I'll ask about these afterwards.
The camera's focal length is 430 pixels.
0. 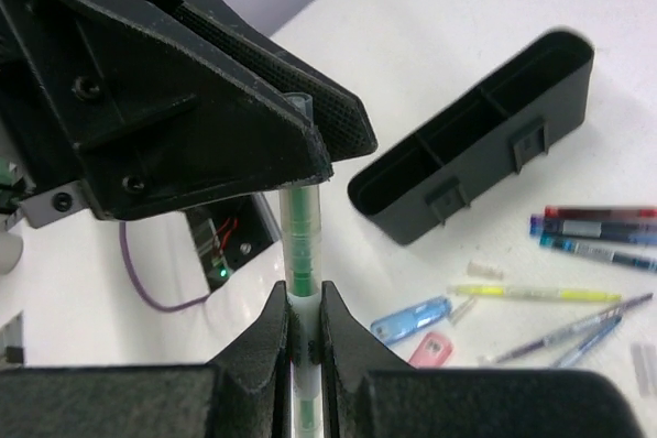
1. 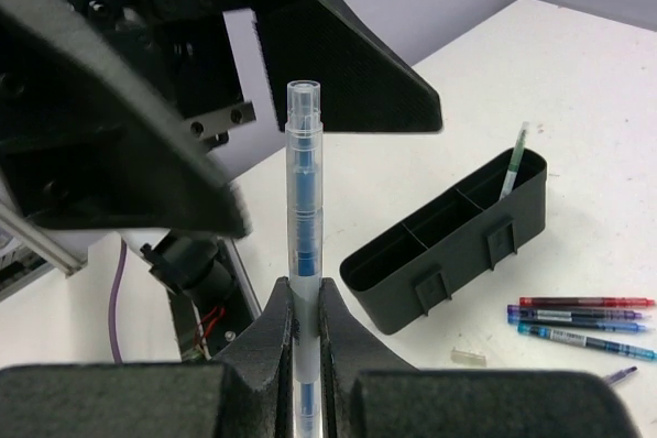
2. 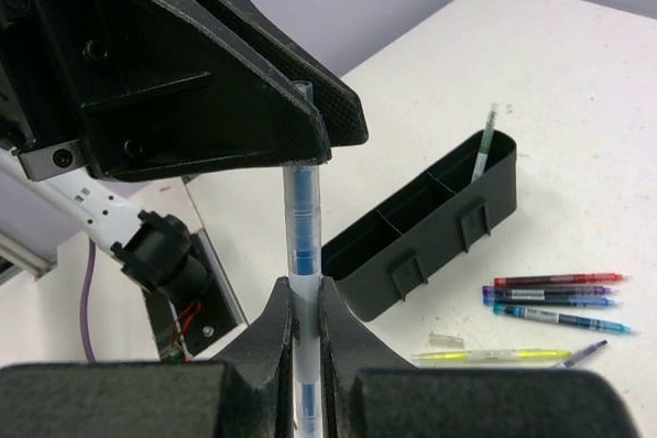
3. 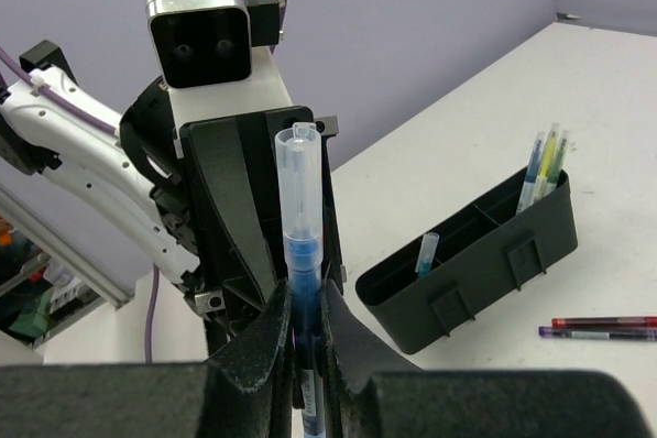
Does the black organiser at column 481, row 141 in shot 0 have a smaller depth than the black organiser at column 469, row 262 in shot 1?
yep
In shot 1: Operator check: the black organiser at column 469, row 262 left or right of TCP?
right
